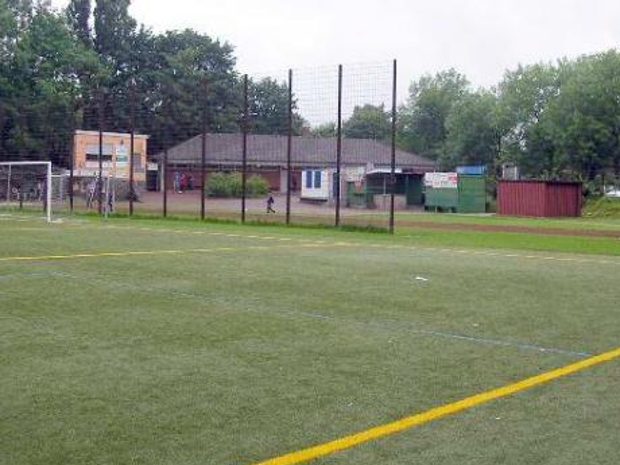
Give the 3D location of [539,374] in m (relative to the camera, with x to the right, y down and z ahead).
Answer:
(1.61, 0.99, 5.61)

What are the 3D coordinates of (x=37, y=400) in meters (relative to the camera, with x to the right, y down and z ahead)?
(-1.56, 0.96, 4.53)

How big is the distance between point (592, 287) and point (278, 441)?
744cm

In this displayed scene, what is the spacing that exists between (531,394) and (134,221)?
2307cm

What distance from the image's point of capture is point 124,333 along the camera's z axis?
6576mm

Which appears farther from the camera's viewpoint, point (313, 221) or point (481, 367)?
point (313, 221)

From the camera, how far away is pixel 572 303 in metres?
8.93

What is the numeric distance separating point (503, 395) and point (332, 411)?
119cm

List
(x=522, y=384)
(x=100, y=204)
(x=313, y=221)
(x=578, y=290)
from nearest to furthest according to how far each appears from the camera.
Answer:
(x=522, y=384), (x=578, y=290), (x=313, y=221), (x=100, y=204)

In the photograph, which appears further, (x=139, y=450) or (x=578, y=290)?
(x=578, y=290)

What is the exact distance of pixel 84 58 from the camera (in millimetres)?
57809

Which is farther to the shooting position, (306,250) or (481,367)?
(306,250)

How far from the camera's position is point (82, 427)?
4089 mm

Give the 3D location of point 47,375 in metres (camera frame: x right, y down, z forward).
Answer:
(-1.70, 0.92, 5.12)

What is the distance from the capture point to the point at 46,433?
13.1 feet

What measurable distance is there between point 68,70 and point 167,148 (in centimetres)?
2891

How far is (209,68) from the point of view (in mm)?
66521

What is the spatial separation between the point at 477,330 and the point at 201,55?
61.1 metres

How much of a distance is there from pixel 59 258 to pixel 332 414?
9015 millimetres

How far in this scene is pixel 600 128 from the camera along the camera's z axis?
6051cm

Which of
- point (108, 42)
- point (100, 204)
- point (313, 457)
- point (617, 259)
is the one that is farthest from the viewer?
point (108, 42)

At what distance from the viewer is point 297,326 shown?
7.12 meters

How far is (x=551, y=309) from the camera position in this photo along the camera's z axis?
851cm
